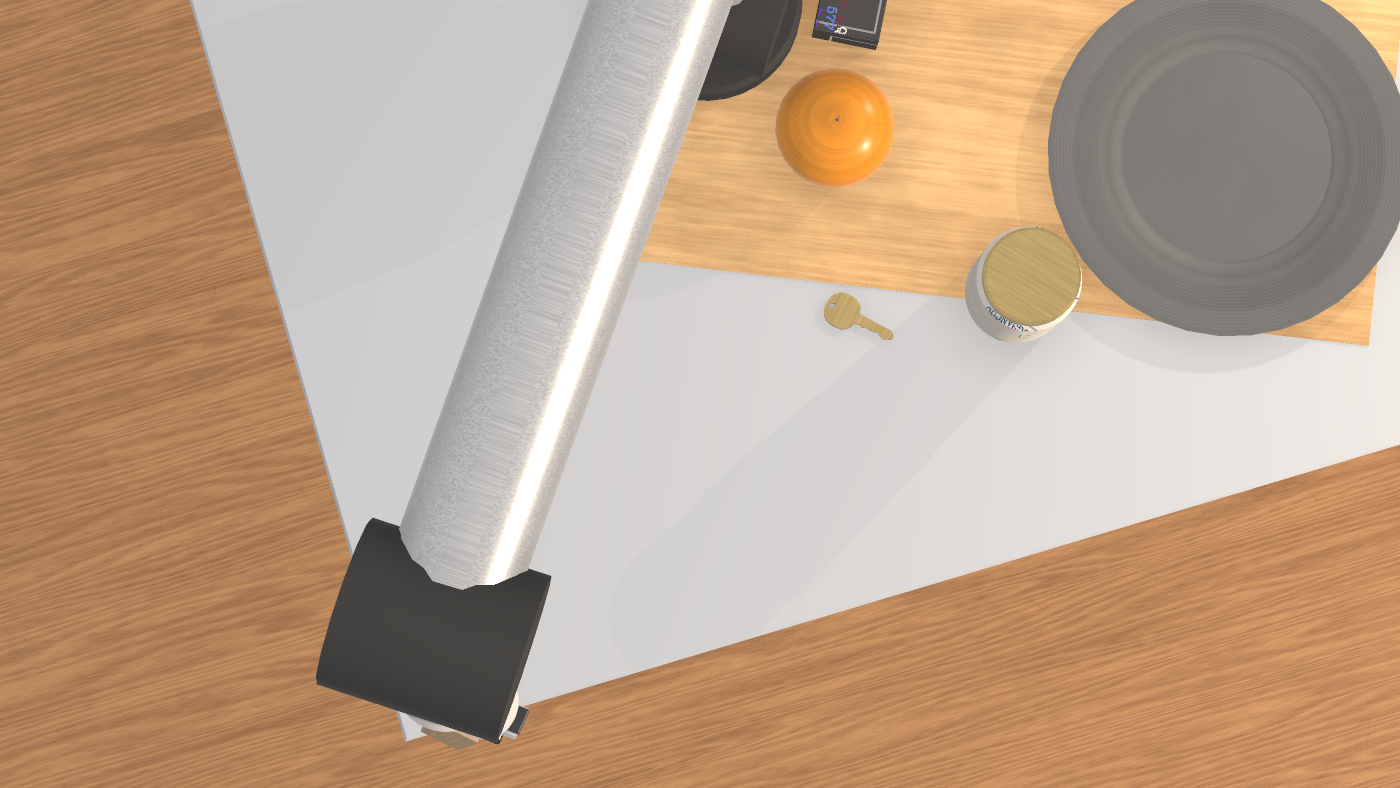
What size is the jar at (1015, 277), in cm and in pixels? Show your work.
Real size: about 6.9 cm
Opposite edges: (986, 248), (1059, 321)
Apparent size = sqrt((1059 - 986)^2 + (321 - 248)^2) = 103 px
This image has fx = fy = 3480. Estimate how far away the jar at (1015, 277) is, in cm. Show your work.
Distance = focal length * real size / apparent size = 3480 * 6.9 / 103 = 233.1 cm
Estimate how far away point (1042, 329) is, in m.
2.334
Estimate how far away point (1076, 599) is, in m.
3.186
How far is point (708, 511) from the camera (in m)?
2.419
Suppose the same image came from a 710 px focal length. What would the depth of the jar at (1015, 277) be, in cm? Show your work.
Distance = focal length * real size / apparent size = 710 * 6.9 / 103 = 47.6 cm
